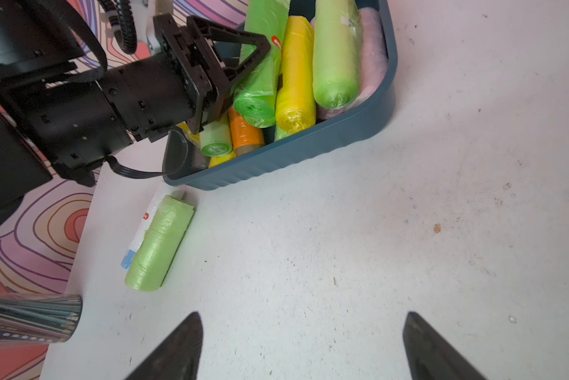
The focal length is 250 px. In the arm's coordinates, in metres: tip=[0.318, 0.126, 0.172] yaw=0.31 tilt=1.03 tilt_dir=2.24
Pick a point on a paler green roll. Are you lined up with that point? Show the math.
Paler green roll: pixel (159, 248)
Spot straight below the gripper: (393, 323)
Offset right in the image ≈ -0.329 m
Offset up in the image ≈ 0.091 m
Image right, in the arm's axes = (cos(yaw), sin(yaw)) = (cos(0.31), sin(0.31)) = (0.952, 0.305)
Image up, in the arm's axes = (-sin(yaw), cos(yaw)) = (-0.305, 0.952)
Move = offset right × image right + offset up × image up = -0.329 × (0.952, 0.305) + 0.091 × (-0.305, 0.952) = (-0.341, -0.014) m
Target = tip + move = (0.318, 0.126) + (-0.341, -0.014) = (-0.023, 0.112) m
Length of the move = √((-0.341)² + (-0.014)²) = 0.341 m
Lined up (within 0.02 m)? 0.341 ≥ 0.02, so no
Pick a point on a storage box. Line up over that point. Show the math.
Storage box: pixel (305, 149)
Spot straight below the gripper: (393, 323)
Offset right in the image ≈ -0.065 m
Offset up in the image ≈ 0.166 m
Image right, in the arm's axes = (cos(yaw), sin(yaw)) = (cos(0.31), sin(0.31)) = (0.952, 0.305)
Image up, in the arm's axes = (-sin(yaw), cos(yaw)) = (-0.305, 0.952)
Move = offset right × image right + offset up × image up = -0.065 × (0.952, 0.305) + 0.166 × (-0.305, 0.952) = (-0.113, 0.138) m
Target = tip + move = (0.318, 0.126) + (-0.113, 0.138) = (0.205, 0.264) m
Length of the move = √((-0.113)² + 0.138²) = 0.178 m
Lined up already (within 0.02 m)? 0.178 ≥ 0.02, so no
